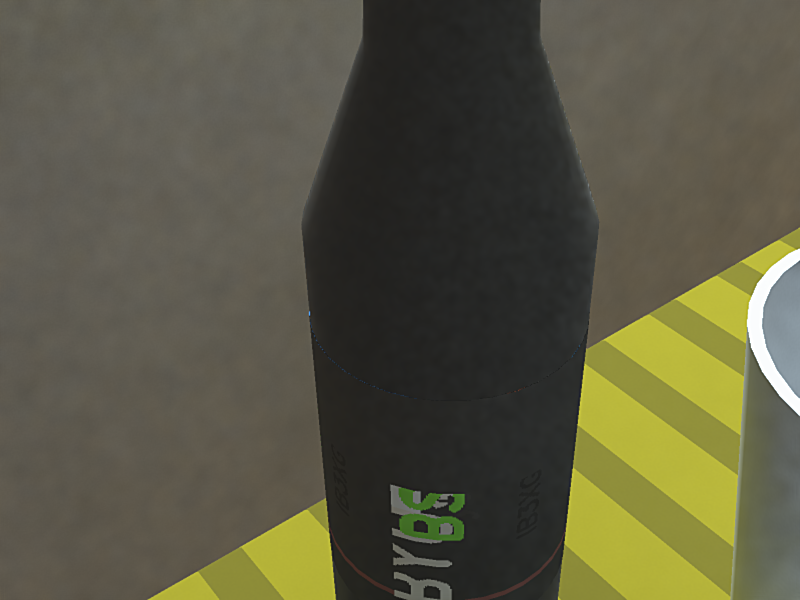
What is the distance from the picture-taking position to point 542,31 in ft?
2.246

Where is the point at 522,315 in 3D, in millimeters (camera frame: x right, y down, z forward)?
(23, 3, 204)

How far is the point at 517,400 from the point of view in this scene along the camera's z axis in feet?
0.713

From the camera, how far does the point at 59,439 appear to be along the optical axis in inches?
23.88

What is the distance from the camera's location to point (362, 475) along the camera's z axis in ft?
0.777

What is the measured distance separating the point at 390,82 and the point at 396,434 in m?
0.072

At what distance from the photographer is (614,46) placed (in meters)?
0.735

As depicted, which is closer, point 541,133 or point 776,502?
point 541,133

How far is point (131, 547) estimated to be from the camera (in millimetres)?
685

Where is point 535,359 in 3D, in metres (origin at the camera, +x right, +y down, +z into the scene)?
(0.026, 0.012, 0.213)

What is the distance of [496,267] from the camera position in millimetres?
198

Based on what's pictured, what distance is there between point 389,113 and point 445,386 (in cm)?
5.4

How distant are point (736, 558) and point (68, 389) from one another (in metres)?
0.412

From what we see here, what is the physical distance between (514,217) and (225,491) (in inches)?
21.75

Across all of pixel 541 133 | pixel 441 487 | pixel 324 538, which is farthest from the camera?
pixel 324 538

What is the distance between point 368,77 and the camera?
0.638 ft

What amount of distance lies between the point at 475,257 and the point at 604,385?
20.0 cm

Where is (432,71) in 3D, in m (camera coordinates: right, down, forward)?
(0.005, -0.039, 0.186)

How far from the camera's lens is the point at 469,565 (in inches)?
9.65

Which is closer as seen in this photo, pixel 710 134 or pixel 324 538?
pixel 324 538

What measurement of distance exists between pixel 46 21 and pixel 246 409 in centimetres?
28.5

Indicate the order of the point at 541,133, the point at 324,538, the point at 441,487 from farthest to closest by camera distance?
the point at 324,538 > the point at 441,487 > the point at 541,133
